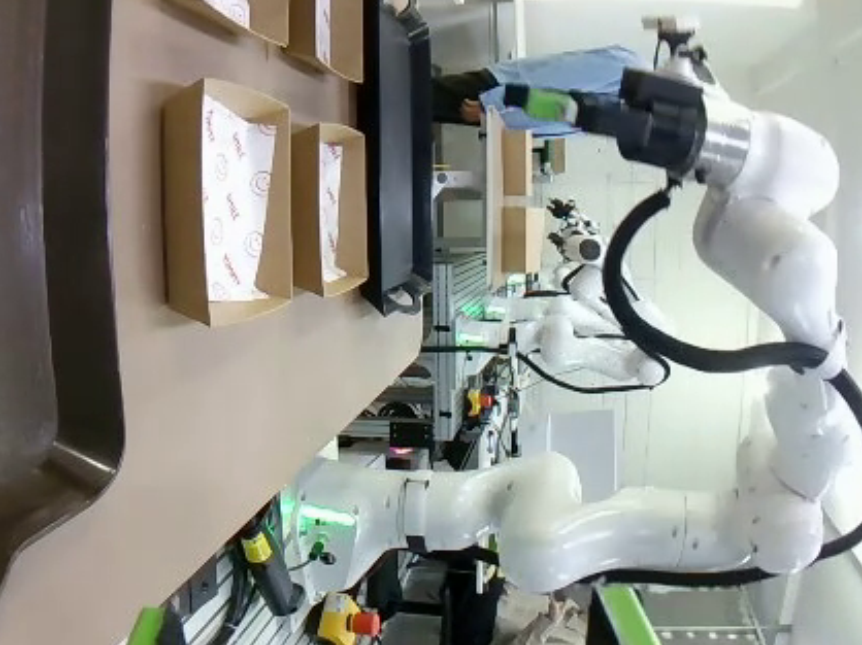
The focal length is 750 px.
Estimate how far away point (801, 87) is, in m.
4.07
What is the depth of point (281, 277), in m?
0.54
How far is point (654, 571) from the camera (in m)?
0.91
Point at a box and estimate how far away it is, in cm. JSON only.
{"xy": [182, 114], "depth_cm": 40.7}
